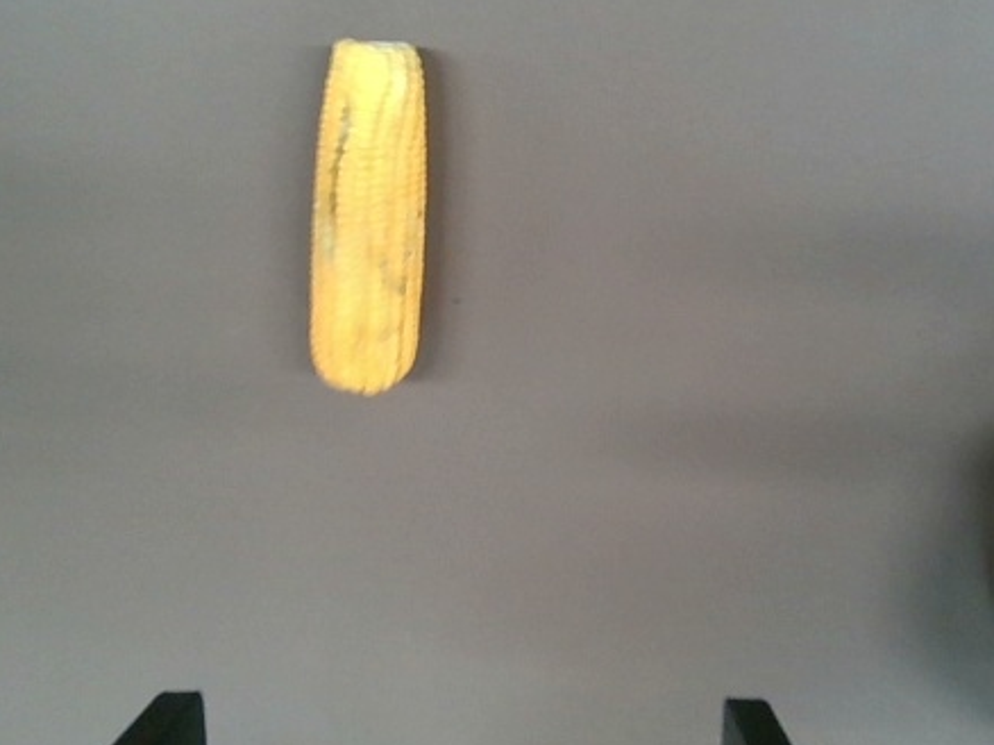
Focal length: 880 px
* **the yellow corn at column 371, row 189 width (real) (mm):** 47
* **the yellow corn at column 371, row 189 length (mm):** 151
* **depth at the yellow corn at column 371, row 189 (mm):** 372
